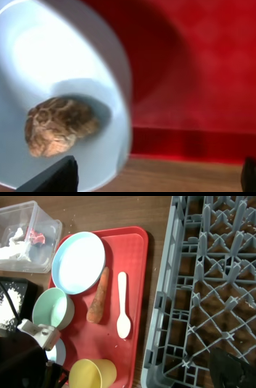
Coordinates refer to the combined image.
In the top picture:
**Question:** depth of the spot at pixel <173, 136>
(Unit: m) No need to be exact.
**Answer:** The spot at pixel <173, 136> appears at a camera distance of 0.15 metres.

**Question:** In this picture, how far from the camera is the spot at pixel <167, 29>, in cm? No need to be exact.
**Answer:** From the viewpoint of this photo, the spot at pixel <167, 29> is 12 centimetres away.

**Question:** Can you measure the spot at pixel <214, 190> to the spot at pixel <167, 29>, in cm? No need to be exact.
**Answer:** Taking depth into account, the spot at pixel <214, 190> and the spot at pixel <167, 29> are 12 centimetres apart.

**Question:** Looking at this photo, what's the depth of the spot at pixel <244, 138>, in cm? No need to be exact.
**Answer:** From the lens, the spot at pixel <244, 138> is about 14 centimetres away.

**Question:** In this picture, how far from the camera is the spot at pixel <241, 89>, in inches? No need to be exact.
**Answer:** The camera sees the spot at pixel <241, 89> at a depth of 5 inches.

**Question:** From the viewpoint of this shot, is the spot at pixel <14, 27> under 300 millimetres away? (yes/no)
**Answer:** Yes

